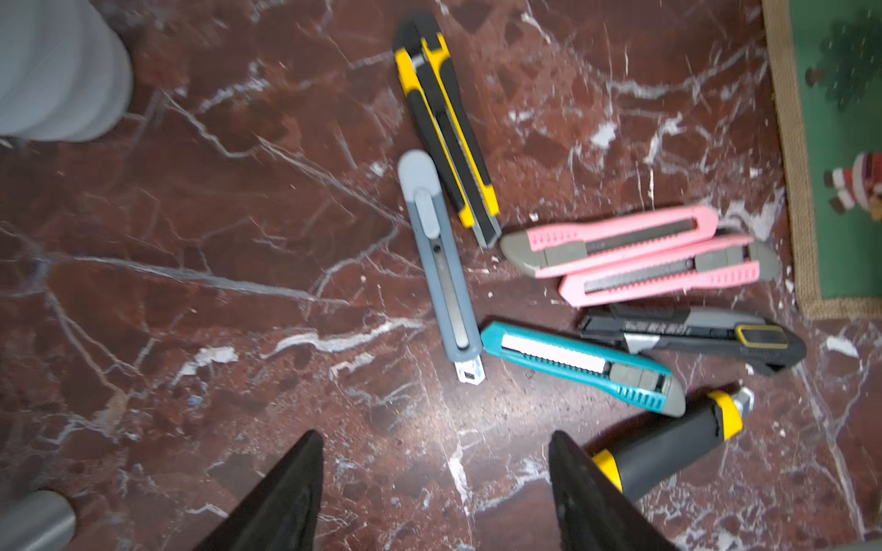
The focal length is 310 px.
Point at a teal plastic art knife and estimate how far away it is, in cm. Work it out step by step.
Position in the image: (632, 377)
Opposite edges: (483, 329), (684, 396)
Apparent size = sqrt((684 - 483)^2 + (396 - 329)^2) = 212 px
True size: about 15.6 cm
Depth = focal length * true size / apparent size = 310 * 15.6 / 212 = 22.8 cm
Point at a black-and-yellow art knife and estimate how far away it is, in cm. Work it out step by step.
Position in the image: (427, 75)
Opposite edges: (424, 140), (470, 125)
Apparent size = sqrt((470 - 424)^2 + (140 - 125)^2) = 48 px
True size: about 3.4 cm
Depth = focal length * true size / apparent size = 310 * 3.4 / 48 = 22.0 cm
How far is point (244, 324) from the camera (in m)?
0.236
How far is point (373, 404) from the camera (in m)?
0.239
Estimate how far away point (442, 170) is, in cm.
22.0
